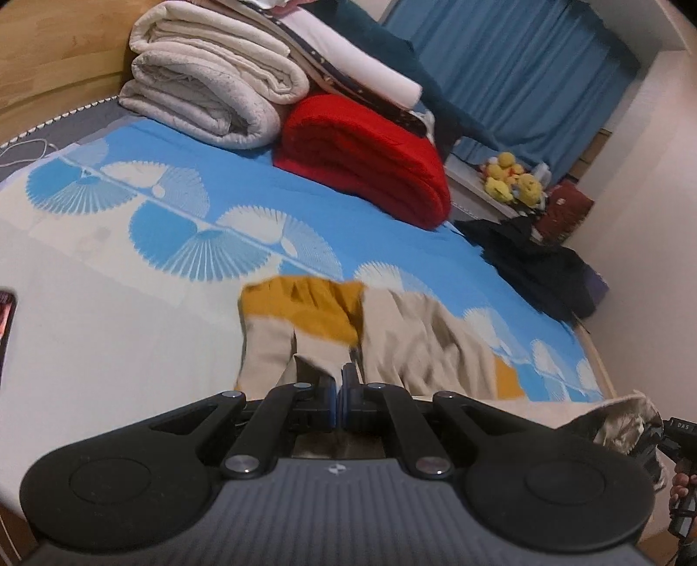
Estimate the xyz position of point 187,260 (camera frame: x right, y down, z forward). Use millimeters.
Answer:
(-248, -50, 497)

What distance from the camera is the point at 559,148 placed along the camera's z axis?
173.4 cm

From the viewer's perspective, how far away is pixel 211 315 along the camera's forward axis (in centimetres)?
45.0

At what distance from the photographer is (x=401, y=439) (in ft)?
0.228

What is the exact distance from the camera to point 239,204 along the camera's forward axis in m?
0.666

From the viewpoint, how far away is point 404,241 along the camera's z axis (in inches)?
35.53

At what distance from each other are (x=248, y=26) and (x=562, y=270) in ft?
4.540

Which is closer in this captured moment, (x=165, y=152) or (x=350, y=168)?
(x=165, y=152)

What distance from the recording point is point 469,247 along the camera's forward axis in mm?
1151

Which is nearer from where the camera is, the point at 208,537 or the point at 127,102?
the point at 208,537

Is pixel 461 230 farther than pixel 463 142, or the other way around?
pixel 463 142

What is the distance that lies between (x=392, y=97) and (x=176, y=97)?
0.633m

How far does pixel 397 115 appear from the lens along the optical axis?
86.7 centimetres

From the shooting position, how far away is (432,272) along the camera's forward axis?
33.96 inches

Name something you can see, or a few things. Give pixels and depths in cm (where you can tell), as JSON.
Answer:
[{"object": "bed", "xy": [108, 331], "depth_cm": 34.7}, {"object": "beige-and-mustard garment", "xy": [418, 339]}, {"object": "phone", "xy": [5, 322]}]

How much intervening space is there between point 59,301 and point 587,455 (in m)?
0.521

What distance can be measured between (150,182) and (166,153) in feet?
0.486

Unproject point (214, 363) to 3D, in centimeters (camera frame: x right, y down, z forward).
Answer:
(-16.2, 9.6, 40.1)
